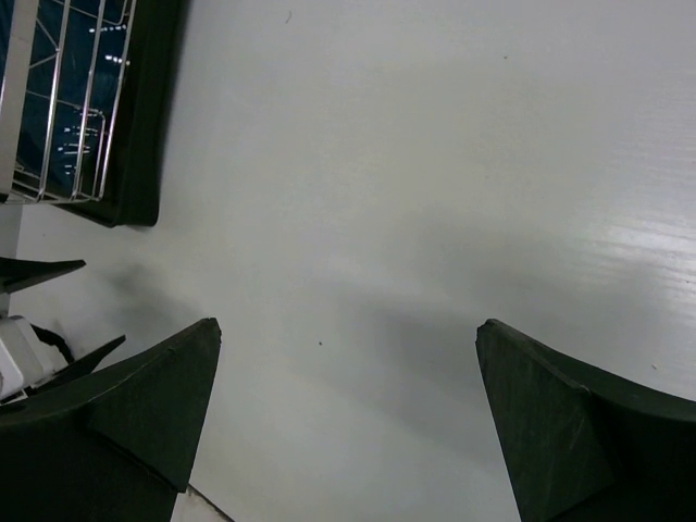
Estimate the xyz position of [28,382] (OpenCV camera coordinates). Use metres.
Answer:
(-0.191, 0.068, 0.247)

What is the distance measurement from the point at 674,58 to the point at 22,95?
0.423 m

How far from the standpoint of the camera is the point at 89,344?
50.9 centimetres

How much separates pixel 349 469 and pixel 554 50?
29.8 cm

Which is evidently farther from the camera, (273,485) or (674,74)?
(273,485)

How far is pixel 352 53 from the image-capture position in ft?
1.032

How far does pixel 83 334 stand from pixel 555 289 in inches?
20.93

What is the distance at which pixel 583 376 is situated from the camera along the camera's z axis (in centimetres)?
9.2

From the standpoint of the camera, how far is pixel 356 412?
0.302 meters

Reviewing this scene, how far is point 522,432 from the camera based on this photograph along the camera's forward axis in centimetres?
11.1

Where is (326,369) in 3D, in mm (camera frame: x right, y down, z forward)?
(-22, 76, 318)

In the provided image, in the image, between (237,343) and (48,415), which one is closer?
(48,415)

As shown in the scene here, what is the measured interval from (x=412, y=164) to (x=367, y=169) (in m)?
0.036

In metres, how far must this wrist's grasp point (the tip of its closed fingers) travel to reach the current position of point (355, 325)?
0.157

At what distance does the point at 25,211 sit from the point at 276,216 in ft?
1.644

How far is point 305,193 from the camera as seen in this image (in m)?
0.334

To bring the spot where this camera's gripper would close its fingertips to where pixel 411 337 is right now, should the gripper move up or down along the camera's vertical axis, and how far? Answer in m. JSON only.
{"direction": "down", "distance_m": 0.025}

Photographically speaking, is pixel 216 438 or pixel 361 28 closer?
pixel 361 28

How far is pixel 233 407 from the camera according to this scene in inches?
14.61

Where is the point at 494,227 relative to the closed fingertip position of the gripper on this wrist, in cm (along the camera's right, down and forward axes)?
(8.5, -4.4, 10.5)

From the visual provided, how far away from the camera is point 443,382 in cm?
26.8

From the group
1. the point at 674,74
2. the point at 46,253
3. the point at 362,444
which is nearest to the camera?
the point at 674,74

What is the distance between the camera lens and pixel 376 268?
29.6 centimetres

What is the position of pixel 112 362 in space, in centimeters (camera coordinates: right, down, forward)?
(-27.6, 10.9, 48.1)

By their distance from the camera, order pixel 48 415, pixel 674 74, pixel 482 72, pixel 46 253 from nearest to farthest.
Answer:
1. pixel 48 415
2. pixel 674 74
3. pixel 482 72
4. pixel 46 253

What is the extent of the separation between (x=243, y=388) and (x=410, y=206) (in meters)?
0.213

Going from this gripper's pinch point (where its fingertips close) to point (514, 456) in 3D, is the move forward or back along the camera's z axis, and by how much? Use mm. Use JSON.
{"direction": "back", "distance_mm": 32}
